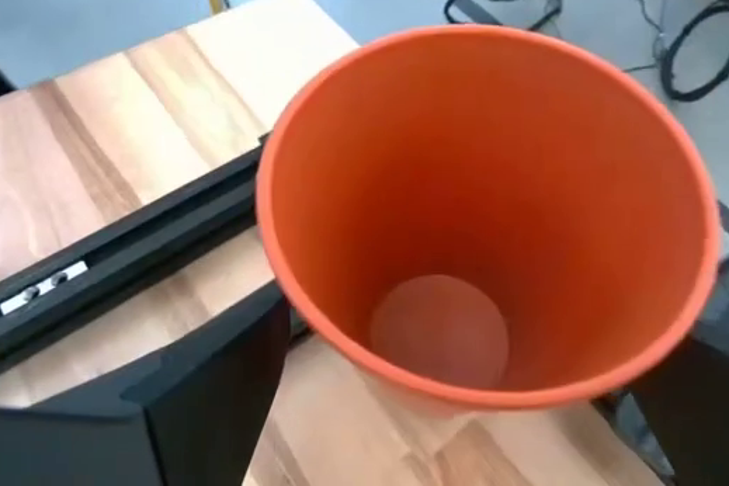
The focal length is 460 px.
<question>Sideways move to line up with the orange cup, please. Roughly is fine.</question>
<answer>Right: 0.01 metres</answer>
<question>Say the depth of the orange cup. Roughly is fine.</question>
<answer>0.12 metres</answer>
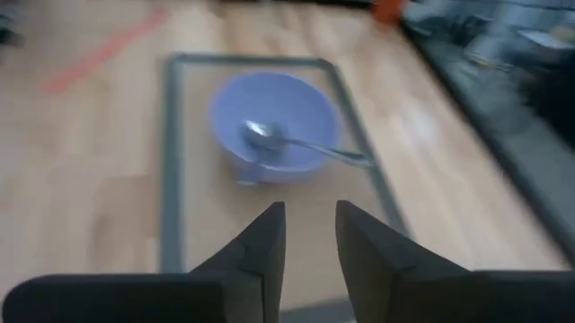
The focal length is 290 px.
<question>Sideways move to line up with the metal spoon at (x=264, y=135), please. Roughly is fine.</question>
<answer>Left: 0.04 metres</answer>
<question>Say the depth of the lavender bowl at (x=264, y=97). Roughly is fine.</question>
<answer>0.38 metres</answer>
